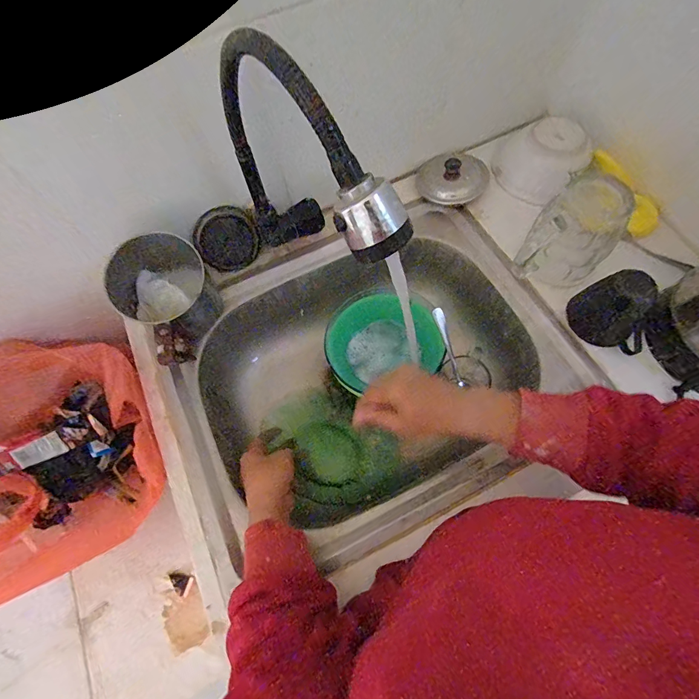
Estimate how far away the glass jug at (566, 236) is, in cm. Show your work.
Edges: (617, 179), (536, 282)
Real size ≈ 16.5 cm
Apparent size = √((617 - 536)² + (282 - 179)²) = 131 px
Focal length ≈ 380 px
Depth = focal length × real size / apparent size = 380 × 16.5 / 131 = 47.9 cm
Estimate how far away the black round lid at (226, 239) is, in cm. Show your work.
Edges: (191, 238), (260, 238)
Real size ≈ 9.4 cm
Apparent size = 260 - 191 = 69 px
Depth = focal length × real size / apparent size = 380 × 9.4 / 69 = 51.8 cm
